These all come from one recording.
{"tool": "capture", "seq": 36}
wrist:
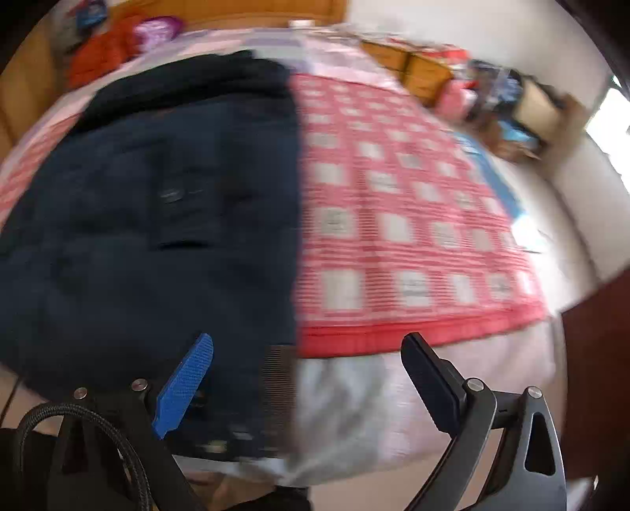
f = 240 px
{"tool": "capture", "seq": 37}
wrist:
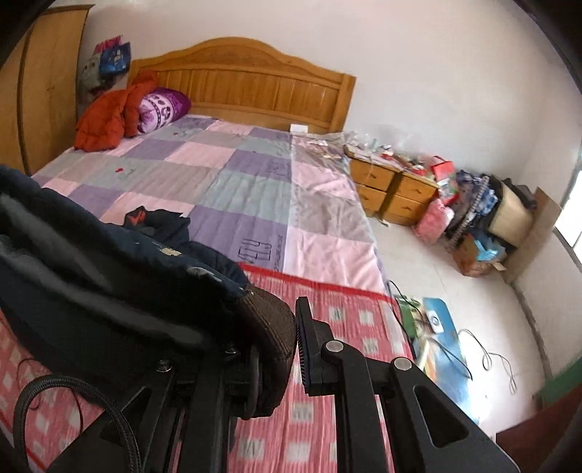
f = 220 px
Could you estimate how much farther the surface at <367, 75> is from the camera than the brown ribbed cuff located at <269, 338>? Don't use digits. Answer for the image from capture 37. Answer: one hundred twenty-five centimetres
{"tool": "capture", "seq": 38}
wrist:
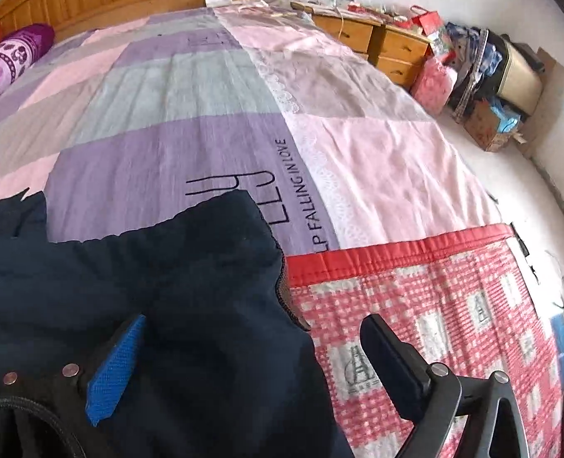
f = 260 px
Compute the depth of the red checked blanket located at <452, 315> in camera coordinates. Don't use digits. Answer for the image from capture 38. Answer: nineteen centimetres
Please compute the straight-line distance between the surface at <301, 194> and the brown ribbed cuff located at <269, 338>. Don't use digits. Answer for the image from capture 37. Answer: eighty-six centimetres
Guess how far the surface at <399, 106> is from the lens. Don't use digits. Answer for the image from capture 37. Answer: one hundred forty-six centimetres
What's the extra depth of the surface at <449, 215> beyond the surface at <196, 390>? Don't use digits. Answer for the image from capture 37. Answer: one hundred fifty-six centimetres
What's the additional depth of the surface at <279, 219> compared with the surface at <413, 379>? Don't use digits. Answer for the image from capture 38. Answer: fifteen centimetres
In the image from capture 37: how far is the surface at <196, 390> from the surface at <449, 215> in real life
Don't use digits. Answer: two hundred eighteen centimetres
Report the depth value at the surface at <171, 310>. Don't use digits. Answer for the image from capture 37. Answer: nine centimetres
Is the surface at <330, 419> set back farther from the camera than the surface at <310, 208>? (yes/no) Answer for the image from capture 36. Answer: no
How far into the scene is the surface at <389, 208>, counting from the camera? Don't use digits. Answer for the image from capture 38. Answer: twenty-five centimetres
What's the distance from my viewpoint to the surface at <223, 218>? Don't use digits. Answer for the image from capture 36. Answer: twenty centimetres
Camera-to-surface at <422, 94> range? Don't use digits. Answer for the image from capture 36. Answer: one hundred fifty-seven centimetres
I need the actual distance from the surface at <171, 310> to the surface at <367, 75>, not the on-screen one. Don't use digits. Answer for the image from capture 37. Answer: one hundred ninety-nine centimetres
